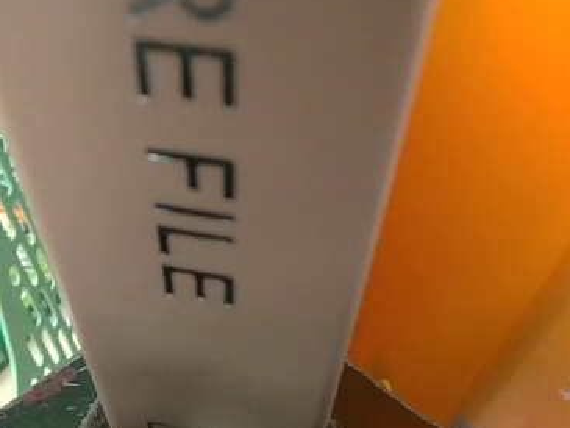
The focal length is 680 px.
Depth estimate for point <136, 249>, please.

Close to 56 millimeters.

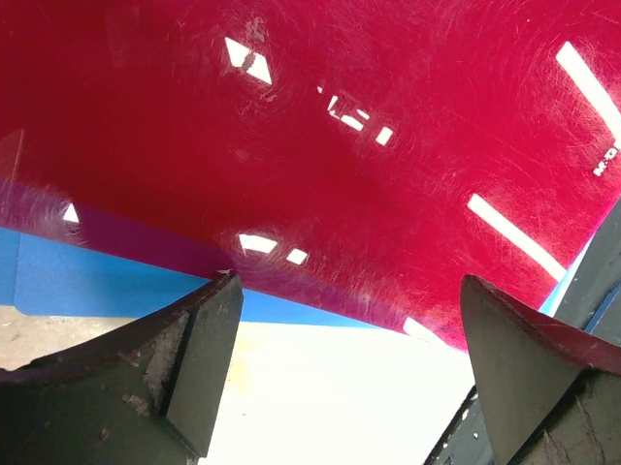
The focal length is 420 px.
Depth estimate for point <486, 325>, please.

Close to 115 millimeters.

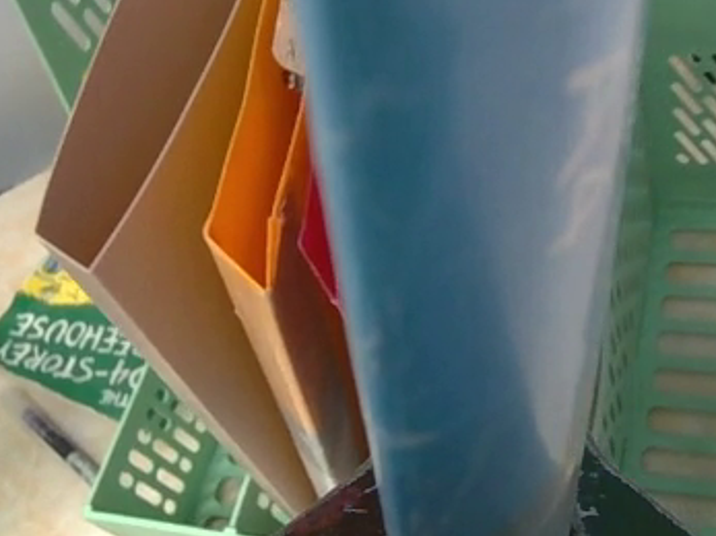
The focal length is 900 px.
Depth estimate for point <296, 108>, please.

Close to 233 millimeters.

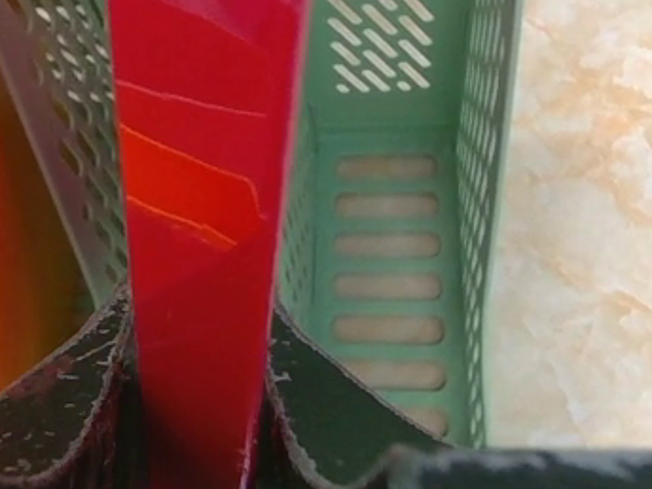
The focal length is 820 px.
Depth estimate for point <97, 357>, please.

Close to 96 millimeters.

